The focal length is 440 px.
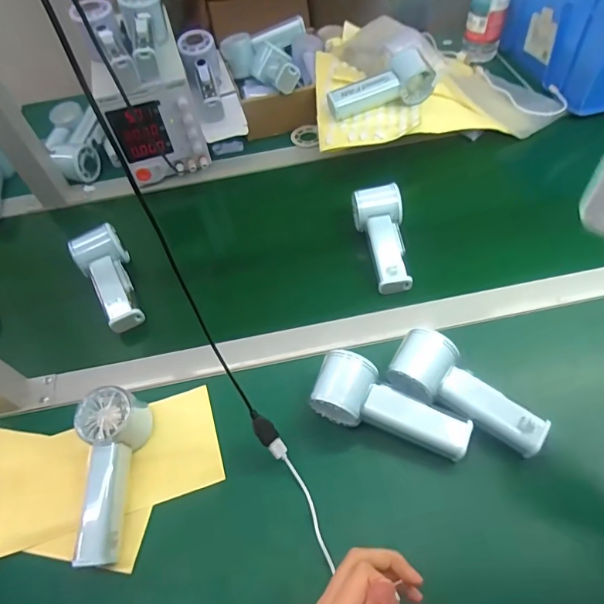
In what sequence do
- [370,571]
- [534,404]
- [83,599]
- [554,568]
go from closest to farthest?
[370,571], [83,599], [554,568], [534,404]

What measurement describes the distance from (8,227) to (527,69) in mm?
970

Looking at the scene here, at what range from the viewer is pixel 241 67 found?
793 mm

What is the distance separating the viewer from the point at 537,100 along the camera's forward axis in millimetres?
745

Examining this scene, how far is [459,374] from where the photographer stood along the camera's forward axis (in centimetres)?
43.1

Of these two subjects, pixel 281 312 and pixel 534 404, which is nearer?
pixel 534 404

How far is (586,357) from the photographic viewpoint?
485mm

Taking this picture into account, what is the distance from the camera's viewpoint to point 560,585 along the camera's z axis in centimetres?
45.6

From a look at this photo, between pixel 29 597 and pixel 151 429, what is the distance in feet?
0.545

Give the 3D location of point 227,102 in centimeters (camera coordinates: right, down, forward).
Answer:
(-12.1, -32.4, 70.7)

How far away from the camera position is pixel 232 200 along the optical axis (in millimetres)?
776

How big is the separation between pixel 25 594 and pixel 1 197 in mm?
592

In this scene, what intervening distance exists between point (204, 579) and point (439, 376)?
28.4 centimetres

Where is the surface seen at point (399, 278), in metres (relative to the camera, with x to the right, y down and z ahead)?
(0.118, -0.028, 0.527)

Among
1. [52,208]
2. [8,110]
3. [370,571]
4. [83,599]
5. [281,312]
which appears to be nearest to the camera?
[370,571]

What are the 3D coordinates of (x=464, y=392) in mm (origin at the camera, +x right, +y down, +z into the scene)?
(159, 88, 425)

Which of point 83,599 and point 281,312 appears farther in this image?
point 281,312

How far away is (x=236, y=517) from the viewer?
1.364ft

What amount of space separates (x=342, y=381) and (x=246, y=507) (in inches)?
6.01

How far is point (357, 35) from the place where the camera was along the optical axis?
30.46 inches

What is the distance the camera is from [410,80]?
2.075ft

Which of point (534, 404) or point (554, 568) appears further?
point (534, 404)

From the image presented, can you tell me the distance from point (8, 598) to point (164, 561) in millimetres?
134
